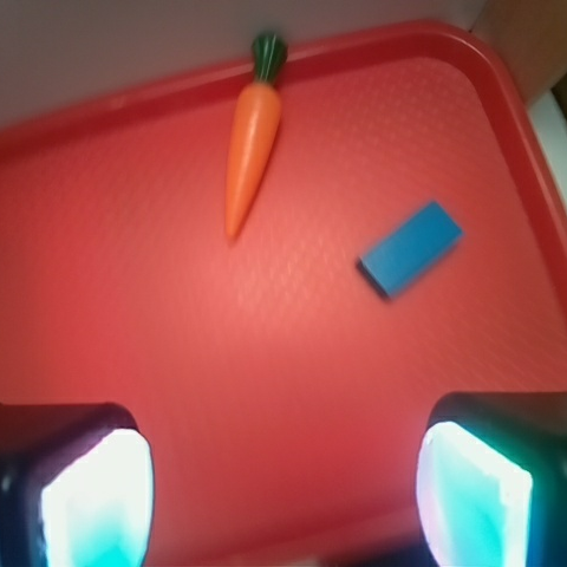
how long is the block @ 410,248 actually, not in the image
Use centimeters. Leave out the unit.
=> 6.6
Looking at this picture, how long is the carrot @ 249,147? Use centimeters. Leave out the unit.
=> 14.2
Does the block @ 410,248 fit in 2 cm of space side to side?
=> No.
